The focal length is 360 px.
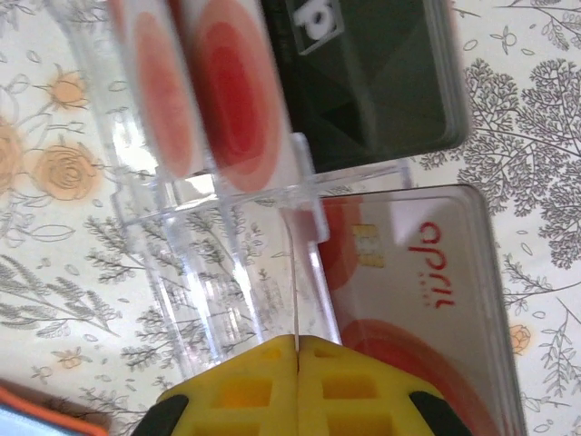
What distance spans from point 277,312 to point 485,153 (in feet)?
0.442

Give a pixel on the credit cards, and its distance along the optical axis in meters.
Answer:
[231, 117], 0.096 meters

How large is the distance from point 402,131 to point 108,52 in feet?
0.507

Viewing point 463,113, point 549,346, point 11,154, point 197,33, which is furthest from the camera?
point 549,346

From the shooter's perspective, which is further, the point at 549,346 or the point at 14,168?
the point at 549,346

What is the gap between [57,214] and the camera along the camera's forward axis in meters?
0.173

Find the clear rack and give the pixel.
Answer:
[209,272]

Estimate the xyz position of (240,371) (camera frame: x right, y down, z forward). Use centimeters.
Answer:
(-1.1, 3.1, 7.1)

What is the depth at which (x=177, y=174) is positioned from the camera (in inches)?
4.98

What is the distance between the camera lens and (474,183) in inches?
7.15

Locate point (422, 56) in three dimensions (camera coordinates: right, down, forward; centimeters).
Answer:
(2.3, -2.8, 6.2)

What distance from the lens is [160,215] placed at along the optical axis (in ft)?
0.575

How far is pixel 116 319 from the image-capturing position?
0.597ft

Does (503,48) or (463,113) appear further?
(503,48)

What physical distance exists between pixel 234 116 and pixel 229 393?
2.65 inches

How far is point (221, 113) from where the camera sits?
3.91 inches

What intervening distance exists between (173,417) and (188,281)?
128 millimetres

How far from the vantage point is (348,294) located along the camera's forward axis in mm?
100

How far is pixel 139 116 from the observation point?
0.167 metres
